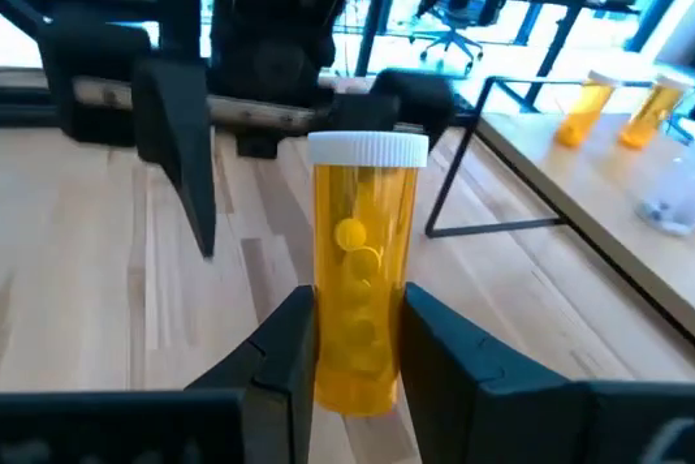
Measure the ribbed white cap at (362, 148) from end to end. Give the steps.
Actual span ≈ 2.6 cm
Endpoints: (308, 147), (427, 150)
Apparent span = √((427 − 308)² + (150 − 147)²) = 119 px
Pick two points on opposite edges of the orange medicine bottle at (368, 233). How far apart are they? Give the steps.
Actual span ≈ 6.3 cm
Endpoints: (368, 132), (368, 415)
Apparent span = 415 − 132 = 283 px
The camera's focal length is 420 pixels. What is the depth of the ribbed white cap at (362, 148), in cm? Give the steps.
Depth = focal length × actual span / apparent span = 420 × 2.6 / 119 = 9.2 cm
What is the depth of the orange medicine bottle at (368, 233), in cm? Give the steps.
Depth = focal length × actual span / apparent span = 420 × 6.3 / 283 = 9.3 cm
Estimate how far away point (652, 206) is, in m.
0.280
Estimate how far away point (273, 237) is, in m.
0.429
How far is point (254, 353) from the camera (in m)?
0.069
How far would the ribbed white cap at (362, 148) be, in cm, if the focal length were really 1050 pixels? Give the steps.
Depth = focal length × actual span / apparent span = 1050 × 2.6 / 119 = 22.9 cm
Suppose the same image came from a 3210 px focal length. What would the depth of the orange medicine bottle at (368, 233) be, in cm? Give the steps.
Depth = focal length × actual span / apparent span = 3210 × 6.3 / 283 = 71.5 cm
